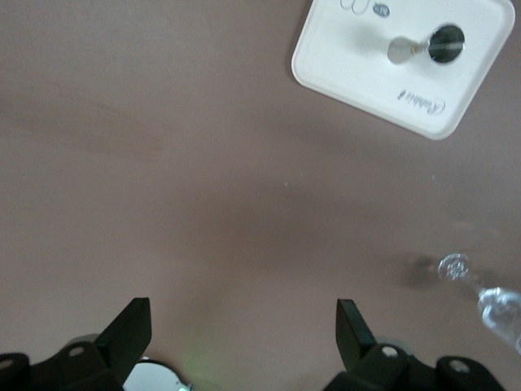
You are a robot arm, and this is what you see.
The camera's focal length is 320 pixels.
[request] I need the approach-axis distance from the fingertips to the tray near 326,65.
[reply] 35.1 cm
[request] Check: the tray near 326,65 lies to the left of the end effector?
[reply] Nope
